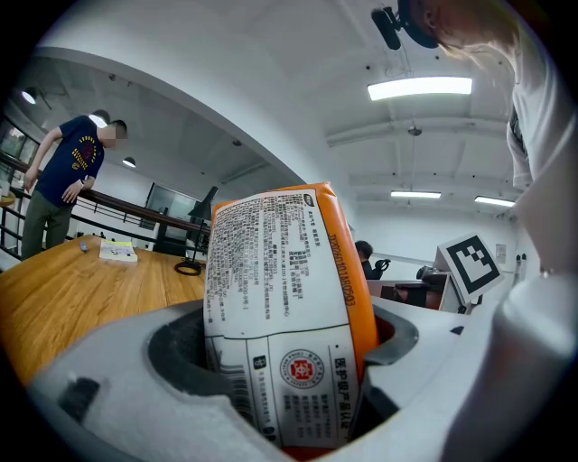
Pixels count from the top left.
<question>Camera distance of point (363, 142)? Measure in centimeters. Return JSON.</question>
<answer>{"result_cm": 240}</answer>
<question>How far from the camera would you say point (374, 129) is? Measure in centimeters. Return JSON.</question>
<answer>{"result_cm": 198}</answer>
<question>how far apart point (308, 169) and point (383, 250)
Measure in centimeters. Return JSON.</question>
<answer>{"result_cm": 347}</answer>
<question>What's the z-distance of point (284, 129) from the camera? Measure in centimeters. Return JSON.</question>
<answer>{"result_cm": 170}</answer>
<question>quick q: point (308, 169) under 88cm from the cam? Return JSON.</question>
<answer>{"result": false}</answer>
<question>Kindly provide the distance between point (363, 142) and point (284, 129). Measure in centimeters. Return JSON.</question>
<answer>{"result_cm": 186}</answer>
